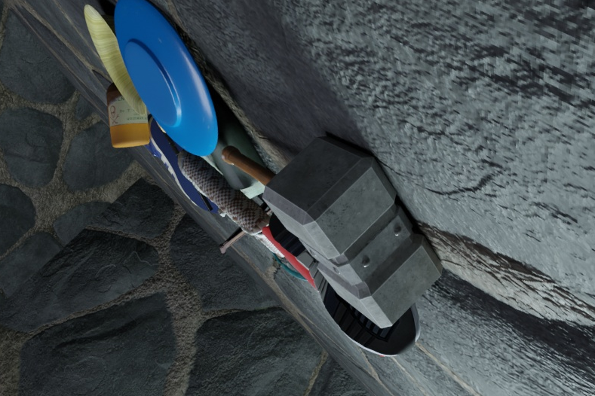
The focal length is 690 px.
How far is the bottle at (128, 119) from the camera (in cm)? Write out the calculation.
Opposite edges: (112, 84), (120, 148)
True span across the line of sight ~ 11.6 cm
Apparent span = sqrt((120 - 112)**2 + (148 - 84)**2) = 64 px
Depth = focal length * true span / apparent span = 690 * 11.6 / 64 = 125.1 cm
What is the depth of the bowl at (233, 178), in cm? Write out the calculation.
Opposite edges: (204, 156), (261, 194)
True span across the line of sight ~ 10.9 cm
Apparent span = sqrt((261 - 204)**2 + (194 - 156)**2) = 69 px
Depth = focal length * true span / apparent span = 690 * 10.9 / 69 = 109.0 cm
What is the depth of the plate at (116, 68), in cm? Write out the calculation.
Opposite edges: (90, 5), (137, 113)
True span across the line of sight ~ 18.0 cm
Apparent span = sqrt((137 - 90)**2 + (113 - 5)**2) = 118 px
Depth = focal length * true span / apparent span = 690 * 18.0 / 118 = 105.3 cm
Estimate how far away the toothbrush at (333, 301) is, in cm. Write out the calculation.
Opposite edges: (262, 232), (400, 343)
True span across the line of sight ~ 22.0 cm
Apparent span = sqrt((400 - 262)**2 + (343 - 232)**2) = 177 px
Depth = focal length * true span / apparent span = 690 * 22.0 / 177 = 85.8 cm
